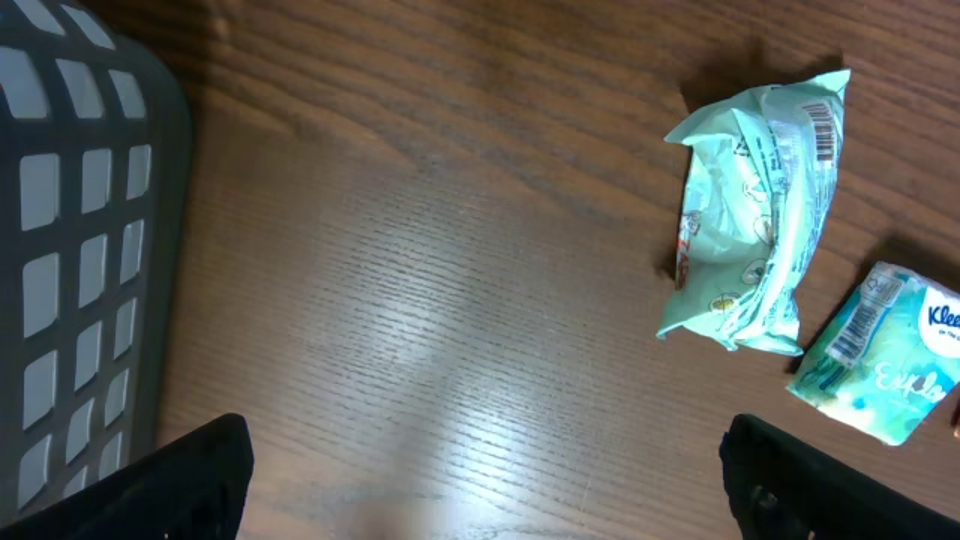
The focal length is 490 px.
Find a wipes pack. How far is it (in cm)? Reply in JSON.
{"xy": [765, 137], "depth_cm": 18.2}
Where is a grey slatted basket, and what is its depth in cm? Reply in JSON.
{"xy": [95, 113], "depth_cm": 15.9}
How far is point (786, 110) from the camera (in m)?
0.186
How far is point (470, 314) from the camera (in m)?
0.254
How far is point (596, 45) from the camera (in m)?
0.213
